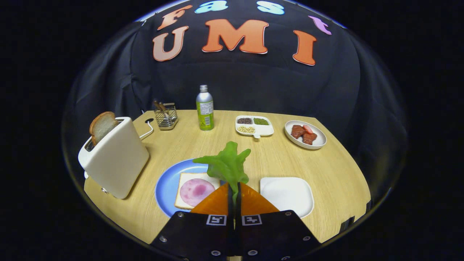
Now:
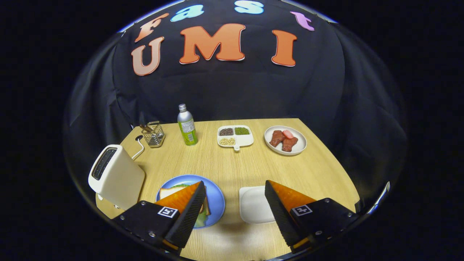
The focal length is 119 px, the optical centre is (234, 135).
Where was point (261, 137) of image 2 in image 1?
[281, 129]
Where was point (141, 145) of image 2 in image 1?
[150, 127]
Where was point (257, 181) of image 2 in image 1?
[278, 171]
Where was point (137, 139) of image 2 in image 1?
[147, 121]
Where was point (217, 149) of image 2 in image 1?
[235, 136]
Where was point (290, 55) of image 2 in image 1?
[311, 54]
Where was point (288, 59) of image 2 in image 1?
[308, 58]
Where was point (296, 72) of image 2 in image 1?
[315, 71]
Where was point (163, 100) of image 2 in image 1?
[180, 87]
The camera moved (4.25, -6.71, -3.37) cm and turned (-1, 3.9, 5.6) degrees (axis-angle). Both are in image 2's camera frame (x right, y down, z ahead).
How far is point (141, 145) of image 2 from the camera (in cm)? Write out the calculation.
In image 1: (150, 127)
Lens distortion: too large to triangulate
Depth by eye ≈ 46.8 cm
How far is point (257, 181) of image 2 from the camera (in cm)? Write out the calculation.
In image 1: (278, 171)
Lens distortion: too large to triangulate
Depth by eye ≈ 35.1 cm
